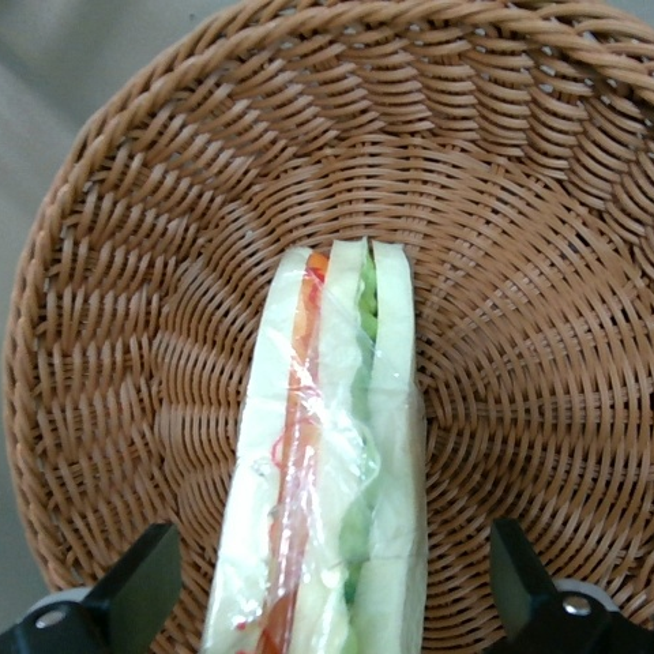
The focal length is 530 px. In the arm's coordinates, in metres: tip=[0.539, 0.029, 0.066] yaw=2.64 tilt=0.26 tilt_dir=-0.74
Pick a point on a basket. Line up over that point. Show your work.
Basket: at (592, 205)
Spot straight below the gripper: (331, 504)
Offset right in the image ≈ 0.081 m
Offset up in the image ≈ 0.094 m
Image right, in the arm's axes = (cos(yaw), sin(yaw)) = (cos(2.64), sin(2.64)) = (-0.877, 0.481)
Image up, in the arm's axes = (-sin(yaw), cos(yaw)) = (-0.481, -0.877)
Move = offset right * image right + offset up * image up = 0.081 * (-0.877, 0.481) + 0.094 * (-0.481, -0.877) = (-0.116, -0.043) m
Goal = tip + move = (0.539, 0.029) + (-0.116, -0.043) = (0.423, -0.014) m
Distance to move = sqrt((-0.116)^2 + (-0.043)^2) = 0.124 m
Lined up before moving (within 0.02 m)? 0.124 >= 0.02, so no
